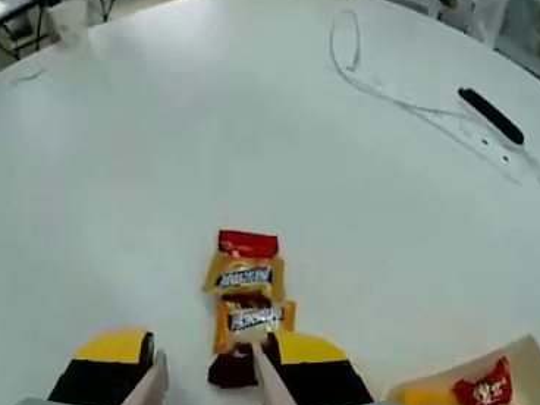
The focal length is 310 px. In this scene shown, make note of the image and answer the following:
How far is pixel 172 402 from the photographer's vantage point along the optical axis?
132 mm

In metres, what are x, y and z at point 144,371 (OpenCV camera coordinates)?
(-0.032, 0.048, 0.072)

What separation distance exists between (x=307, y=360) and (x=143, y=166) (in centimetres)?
20.3

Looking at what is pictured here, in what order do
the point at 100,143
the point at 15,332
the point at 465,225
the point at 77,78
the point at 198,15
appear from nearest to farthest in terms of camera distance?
the point at 15,332, the point at 465,225, the point at 100,143, the point at 77,78, the point at 198,15

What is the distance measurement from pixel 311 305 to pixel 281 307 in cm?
3.1

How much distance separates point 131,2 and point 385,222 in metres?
4.337

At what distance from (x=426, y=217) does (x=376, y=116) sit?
0.129 metres

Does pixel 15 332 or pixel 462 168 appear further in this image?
pixel 462 168

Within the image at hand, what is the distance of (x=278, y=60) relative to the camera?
372 mm

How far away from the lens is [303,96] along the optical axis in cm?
31.8

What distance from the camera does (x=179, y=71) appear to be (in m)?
0.342

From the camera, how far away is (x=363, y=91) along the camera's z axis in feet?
1.106

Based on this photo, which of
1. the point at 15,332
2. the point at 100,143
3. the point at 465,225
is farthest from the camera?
the point at 100,143

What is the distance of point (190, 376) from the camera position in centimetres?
14.2

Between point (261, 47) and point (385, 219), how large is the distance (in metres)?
0.305

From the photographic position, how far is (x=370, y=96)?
1.091ft

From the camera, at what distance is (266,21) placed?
481mm

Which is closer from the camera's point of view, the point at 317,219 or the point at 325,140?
the point at 317,219

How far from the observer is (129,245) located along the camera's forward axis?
0.189 meters

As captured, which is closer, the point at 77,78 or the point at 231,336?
the point at 231,336

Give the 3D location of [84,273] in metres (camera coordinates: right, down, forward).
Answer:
(-0.117, 0.048, 0.171)

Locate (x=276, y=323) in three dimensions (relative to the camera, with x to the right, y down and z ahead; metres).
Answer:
(0.005, 0.060, 0.146)

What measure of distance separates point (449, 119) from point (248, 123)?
0.806 ft
